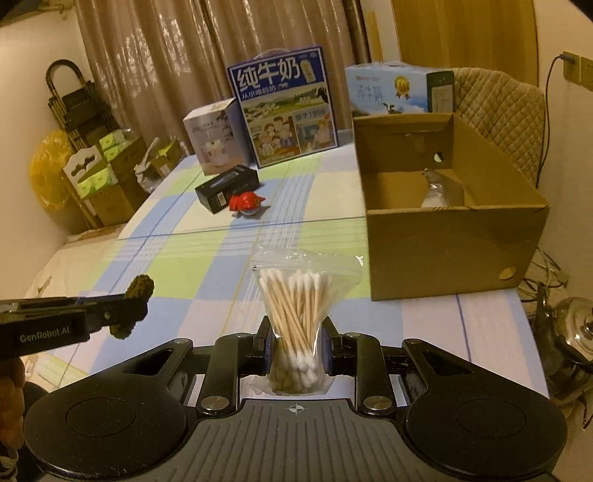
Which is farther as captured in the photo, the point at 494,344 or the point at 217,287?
the point at 217,287

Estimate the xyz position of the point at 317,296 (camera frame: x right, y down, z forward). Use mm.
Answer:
(11, 20, 139)

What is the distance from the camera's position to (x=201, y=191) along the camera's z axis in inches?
22.90

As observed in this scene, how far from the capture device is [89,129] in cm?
143.6

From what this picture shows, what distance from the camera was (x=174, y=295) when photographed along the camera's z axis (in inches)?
16.56

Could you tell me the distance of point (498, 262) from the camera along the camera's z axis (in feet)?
0.85

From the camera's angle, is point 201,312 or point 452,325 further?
point 201,312

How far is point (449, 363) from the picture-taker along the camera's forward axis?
7.1cm

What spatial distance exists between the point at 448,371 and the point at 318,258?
102mm

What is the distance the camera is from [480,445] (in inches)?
1.46

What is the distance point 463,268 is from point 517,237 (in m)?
0.08

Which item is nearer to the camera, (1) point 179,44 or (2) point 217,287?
(2) point 217,287

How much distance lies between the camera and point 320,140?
2.230ft

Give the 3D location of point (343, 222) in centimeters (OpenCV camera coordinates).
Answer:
(8.2, -5.8, 46.9)

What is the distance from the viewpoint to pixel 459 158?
1.518ft

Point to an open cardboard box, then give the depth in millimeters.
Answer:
(445, 237), 252 millimeters

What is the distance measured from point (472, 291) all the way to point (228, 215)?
1.543 feet

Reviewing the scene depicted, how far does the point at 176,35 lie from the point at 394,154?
1.64 m
